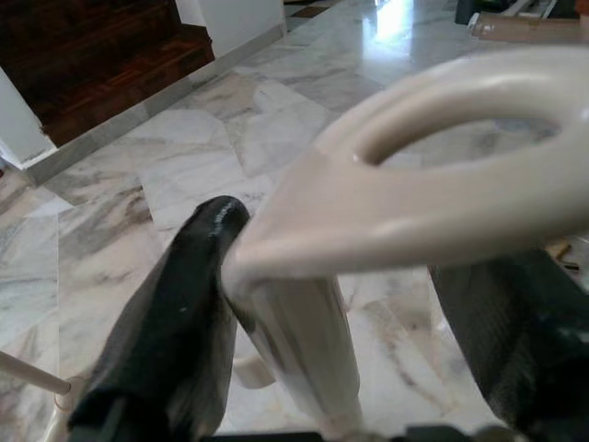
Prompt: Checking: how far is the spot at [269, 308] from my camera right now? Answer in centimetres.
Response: Somewhere near 7.0 centimetres.

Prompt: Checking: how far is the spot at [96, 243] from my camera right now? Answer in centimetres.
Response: Somewhere near 113.4 centimetres.

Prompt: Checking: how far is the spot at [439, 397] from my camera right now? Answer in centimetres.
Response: Somewhere near 69.6 centimetres.

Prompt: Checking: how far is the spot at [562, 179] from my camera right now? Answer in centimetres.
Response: Somewhere near 4.9 centimetres.

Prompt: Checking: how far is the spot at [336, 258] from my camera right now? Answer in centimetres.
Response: Somewhere near 6.3 centimetres.

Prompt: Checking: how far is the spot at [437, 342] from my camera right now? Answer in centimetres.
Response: Somewhere near 76.9 centimetres.

